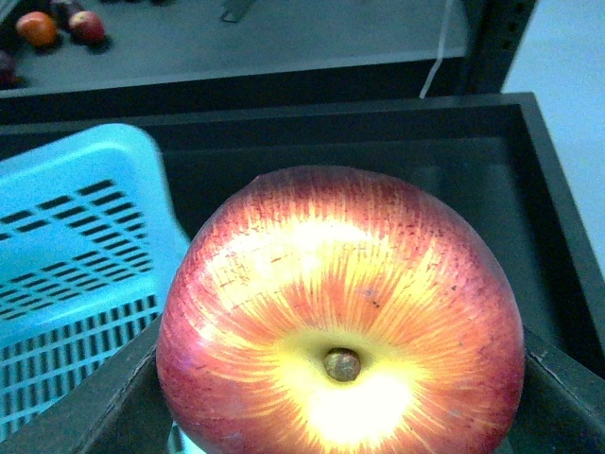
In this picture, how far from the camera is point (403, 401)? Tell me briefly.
64 mm or so.
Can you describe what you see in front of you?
A shiny red and yellow fruit that looks like an apple is very close to my camera, with its small dark end facing me. To the left is a light blue plastic basket with slotted sides, over a dark surface. A few small, blurry, reddish round things are in the upper left corner of the background.
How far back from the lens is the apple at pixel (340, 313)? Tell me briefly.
Maybe 61 mm.
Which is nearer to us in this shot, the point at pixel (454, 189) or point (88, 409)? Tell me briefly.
Should be point (88, 409).
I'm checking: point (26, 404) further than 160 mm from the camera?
yes
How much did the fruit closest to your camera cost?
I can't tell its price from a photo.
